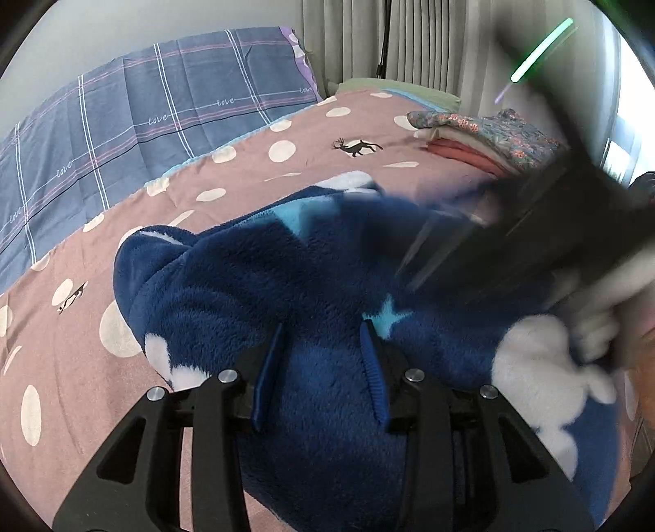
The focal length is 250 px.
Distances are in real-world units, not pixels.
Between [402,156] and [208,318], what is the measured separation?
0.435m

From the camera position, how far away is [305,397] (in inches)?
3.30

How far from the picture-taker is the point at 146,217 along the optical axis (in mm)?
434

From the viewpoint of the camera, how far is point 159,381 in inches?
5.48

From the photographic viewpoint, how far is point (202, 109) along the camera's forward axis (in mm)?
651

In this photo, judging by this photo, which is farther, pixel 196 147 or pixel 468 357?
pixel 196 147

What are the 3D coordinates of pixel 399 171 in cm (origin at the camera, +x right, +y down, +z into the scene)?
(10.7, -13.1, 31.9)

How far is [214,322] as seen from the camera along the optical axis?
0.334 ft

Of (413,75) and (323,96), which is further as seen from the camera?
(323,96)

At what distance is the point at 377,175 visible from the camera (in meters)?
0.317

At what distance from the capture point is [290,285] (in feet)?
0.396

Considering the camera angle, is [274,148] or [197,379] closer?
[197,379]

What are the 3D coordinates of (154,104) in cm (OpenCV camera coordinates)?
(-54.1, -51.8, 54.7)

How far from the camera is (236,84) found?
2.316 ft

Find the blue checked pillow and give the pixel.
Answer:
[123,123]

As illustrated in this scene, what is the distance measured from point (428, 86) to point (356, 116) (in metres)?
0.561

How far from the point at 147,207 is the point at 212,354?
534 millimetres

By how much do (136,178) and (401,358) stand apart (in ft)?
2.557
